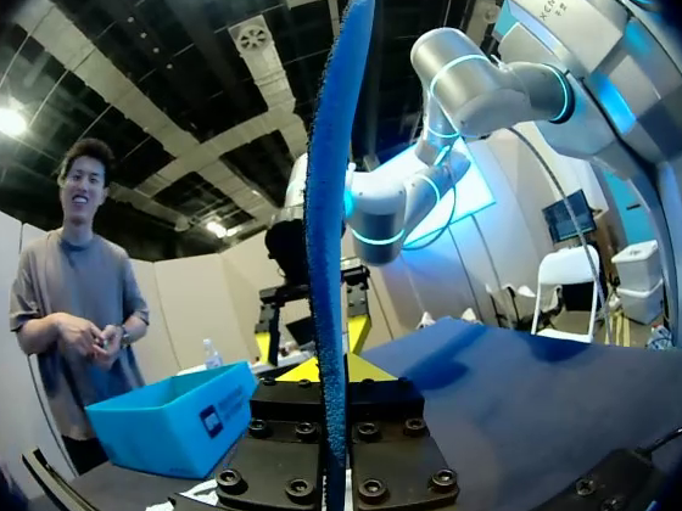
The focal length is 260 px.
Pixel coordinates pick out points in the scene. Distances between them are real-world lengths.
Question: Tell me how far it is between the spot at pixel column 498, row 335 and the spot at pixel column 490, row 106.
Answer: 484 mm

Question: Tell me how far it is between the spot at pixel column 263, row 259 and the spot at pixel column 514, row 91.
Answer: 2503 mm

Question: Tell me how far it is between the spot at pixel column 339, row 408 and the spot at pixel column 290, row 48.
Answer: 4261 mm

